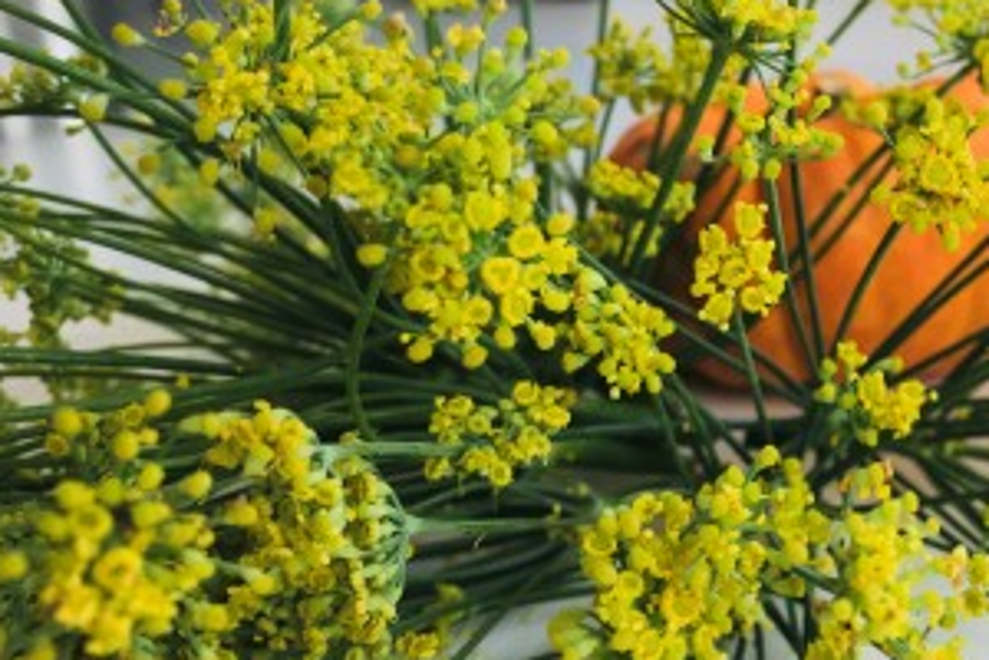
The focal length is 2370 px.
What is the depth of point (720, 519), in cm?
37.2
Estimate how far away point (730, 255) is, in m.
0.389
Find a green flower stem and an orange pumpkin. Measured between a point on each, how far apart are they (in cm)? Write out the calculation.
Green flower stem: at (677, 156), depth ≈ 43.6 cm
Orange pumpkin: at (911, 252), depth ≈ 56.2 cm
Offset in the image plane ≈ 5.5 cm
Depth offset = 56.2 - 43.6 = 12.6 cm
Distance = √(offset in the image plane² + depth offset²) = √(5.5² + 12.6²) = 13.7 cm
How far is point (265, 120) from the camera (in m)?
0.382
